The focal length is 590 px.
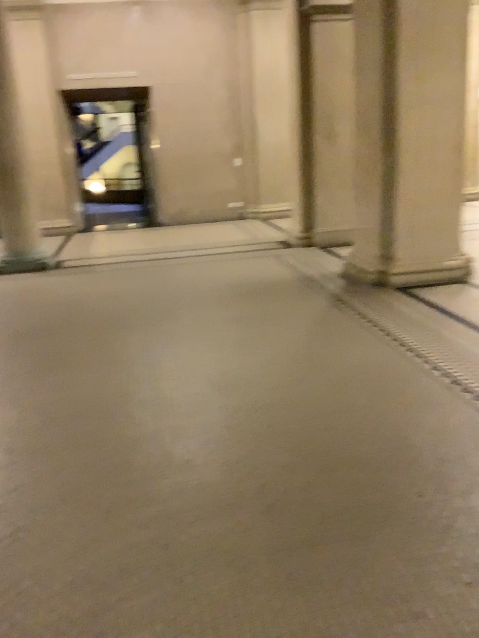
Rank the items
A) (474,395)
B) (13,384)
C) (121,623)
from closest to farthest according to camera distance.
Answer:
1. (121,623)
2. (474,395)
3. (13,384)

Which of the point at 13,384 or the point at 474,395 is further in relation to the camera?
the point at 13,384

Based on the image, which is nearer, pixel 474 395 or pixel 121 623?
pixel 121 623

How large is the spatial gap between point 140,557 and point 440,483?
134 cm

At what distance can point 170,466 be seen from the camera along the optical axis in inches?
114

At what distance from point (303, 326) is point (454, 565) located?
9.54ft

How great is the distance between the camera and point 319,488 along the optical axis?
2.65m

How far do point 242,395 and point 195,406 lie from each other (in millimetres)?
313

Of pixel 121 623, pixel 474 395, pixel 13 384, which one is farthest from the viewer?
pixel 13 384

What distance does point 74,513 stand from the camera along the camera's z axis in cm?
255

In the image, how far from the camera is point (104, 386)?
3.91m

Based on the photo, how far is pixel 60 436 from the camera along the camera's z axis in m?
3.25

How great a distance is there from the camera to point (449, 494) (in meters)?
2.56

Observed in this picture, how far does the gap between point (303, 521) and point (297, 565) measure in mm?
264

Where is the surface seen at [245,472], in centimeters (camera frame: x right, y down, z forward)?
(3, 73, 282)

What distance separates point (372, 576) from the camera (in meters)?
2.10

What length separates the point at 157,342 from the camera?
472 cm

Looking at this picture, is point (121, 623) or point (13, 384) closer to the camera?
point (121, 623)

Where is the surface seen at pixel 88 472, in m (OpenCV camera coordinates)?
(-0.73, 0.75, 2.87)

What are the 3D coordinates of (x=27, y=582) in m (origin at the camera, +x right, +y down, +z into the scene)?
(-0.77, 0.96, 2.17)

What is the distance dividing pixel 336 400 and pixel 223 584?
1.62m

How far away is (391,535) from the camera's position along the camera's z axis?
2311 millimetres

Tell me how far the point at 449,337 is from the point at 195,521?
2.75 metres
